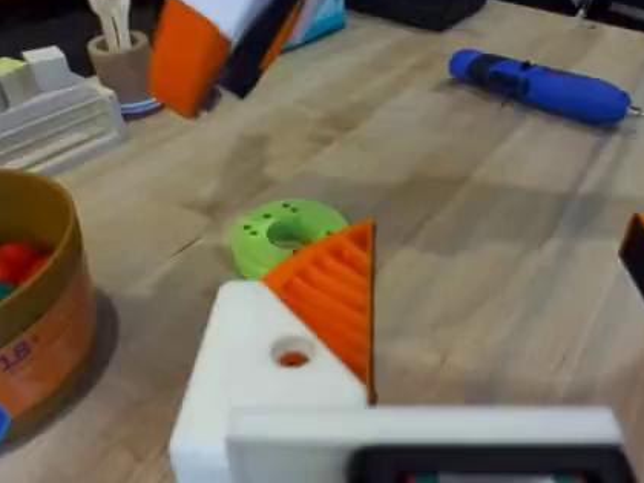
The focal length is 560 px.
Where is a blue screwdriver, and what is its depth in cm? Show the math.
Pixel: (537, 88)
Opposite edges: (449, 57), (630, 113)
Span in pixels = sqrt((630 - 449)**2 + (113 - 57)**2) = 189 px
Real span ~ 20.9 cm
Depth = focal length * real span / span in pixels = 560 * 20.9 / 189 = 61.9 cm
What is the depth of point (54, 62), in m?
0.50
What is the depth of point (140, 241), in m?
0.43
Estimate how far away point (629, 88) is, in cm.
68.1
